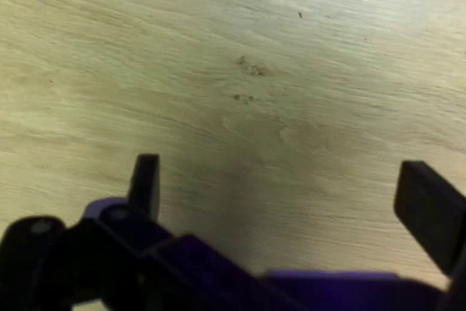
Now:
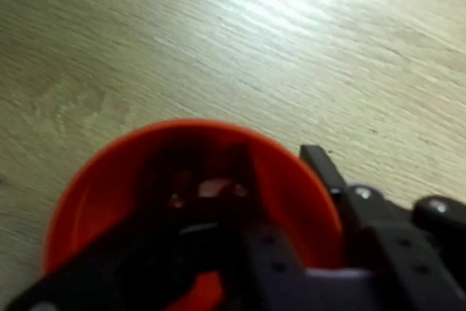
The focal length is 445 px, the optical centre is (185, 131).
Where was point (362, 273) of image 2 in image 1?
on the gripper
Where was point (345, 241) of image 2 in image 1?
on the gripper
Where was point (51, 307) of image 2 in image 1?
on the gripper
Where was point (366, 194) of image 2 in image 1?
on the gripper
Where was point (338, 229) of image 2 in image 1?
on the gripper
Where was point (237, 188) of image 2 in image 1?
on the gripper
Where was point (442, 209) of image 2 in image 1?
on the gripper
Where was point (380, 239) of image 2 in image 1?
on the gripper
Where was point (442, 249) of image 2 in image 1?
on the gripper
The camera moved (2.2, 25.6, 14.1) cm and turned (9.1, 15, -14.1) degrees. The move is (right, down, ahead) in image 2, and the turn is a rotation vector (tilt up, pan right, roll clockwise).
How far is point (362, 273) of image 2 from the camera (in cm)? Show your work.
In image 1: it moves with the camera, so can't triangulate
Estimated depth ≈ 9.8 cm
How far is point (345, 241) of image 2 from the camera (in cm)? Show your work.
In image 1: it moves with the camera, so can't triangulate
Estimated depth ≈ 12.4 cm
